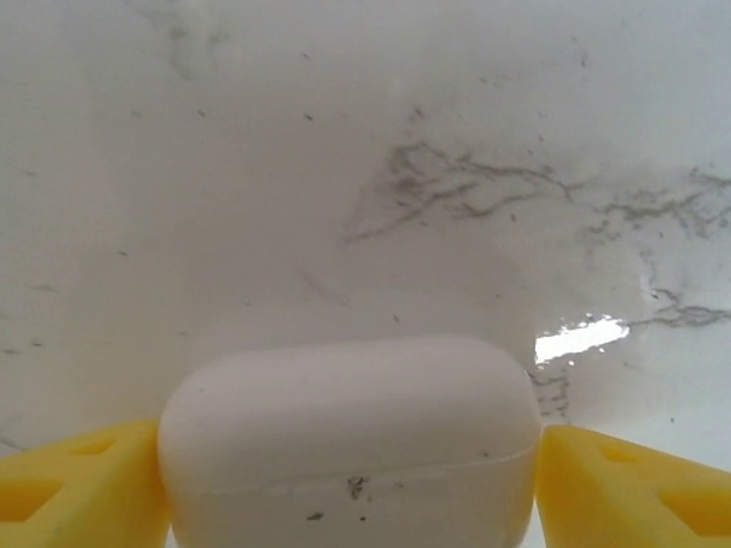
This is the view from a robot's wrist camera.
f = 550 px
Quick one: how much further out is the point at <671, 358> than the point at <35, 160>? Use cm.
2.5 centimeters

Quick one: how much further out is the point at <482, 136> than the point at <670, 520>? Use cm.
2.6 centimeters

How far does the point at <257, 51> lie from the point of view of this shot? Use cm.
8.2 centimeters

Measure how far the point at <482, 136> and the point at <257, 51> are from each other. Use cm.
3.8 centimeters

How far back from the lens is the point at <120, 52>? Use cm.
7.9 centimeters

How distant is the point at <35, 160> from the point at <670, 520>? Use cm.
9.9 centimeters

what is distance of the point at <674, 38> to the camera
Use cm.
9.0 centimeters

